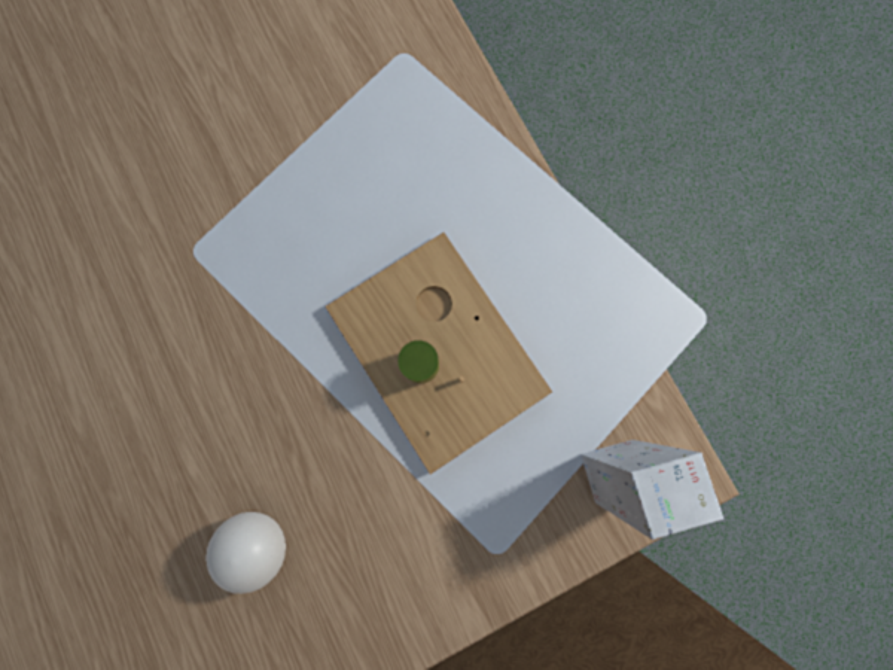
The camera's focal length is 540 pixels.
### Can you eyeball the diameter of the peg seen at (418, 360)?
~0.04 m

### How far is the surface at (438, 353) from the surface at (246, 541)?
~0.23 m

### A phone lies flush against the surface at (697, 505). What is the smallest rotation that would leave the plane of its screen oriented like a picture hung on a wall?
~90°

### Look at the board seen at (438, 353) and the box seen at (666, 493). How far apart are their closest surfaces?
~0.07 m

